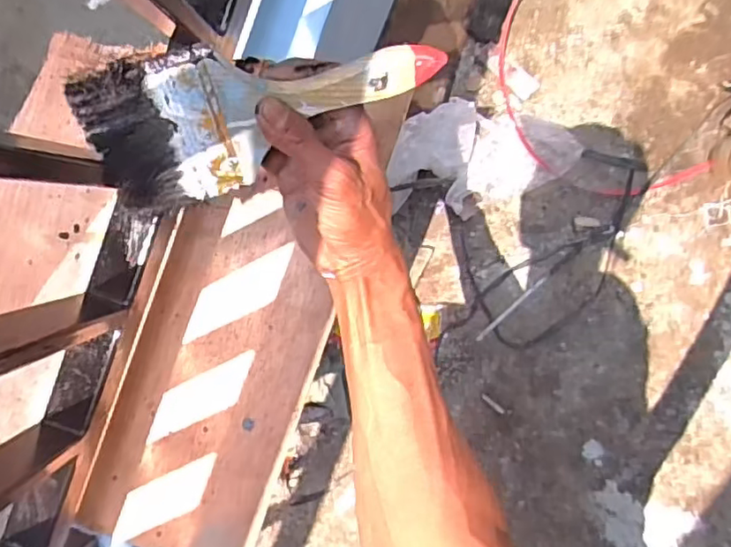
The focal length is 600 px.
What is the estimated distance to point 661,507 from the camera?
0.980 m

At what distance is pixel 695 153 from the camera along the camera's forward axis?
0.939 metres

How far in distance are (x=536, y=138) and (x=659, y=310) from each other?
342 millimetres

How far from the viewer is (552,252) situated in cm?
95.8

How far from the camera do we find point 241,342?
51.3 centimetres

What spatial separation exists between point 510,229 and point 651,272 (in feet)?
0.748

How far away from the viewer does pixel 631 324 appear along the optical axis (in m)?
0.958

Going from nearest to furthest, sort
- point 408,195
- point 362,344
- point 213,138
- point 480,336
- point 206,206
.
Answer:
point 213,138 < point 362,344 < point 206,206 < point 408,195 < point 480,336

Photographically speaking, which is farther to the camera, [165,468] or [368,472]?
[165,468]

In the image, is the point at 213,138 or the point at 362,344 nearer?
the point at 213,138

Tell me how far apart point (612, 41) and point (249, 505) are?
2.737 ft

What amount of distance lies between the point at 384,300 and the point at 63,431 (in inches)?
9.65

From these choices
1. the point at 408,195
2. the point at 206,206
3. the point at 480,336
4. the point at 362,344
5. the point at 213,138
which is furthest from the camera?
the point at 480,336

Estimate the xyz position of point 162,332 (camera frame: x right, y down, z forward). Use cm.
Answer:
(-17.4, 5.0, 51.6)

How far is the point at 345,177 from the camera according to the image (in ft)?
1.148

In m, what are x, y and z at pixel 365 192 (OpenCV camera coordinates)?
(0.000, -0.048, 0.363)

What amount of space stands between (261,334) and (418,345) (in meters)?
0.181

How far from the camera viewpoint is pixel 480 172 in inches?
34.52

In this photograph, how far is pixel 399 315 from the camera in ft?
1.245

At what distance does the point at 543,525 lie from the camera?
100.4 centimetres

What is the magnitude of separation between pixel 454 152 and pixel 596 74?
0.285m

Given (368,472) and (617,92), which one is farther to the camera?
(617,92)

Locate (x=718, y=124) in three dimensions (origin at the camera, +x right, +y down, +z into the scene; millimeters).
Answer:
(535, -226, 916)
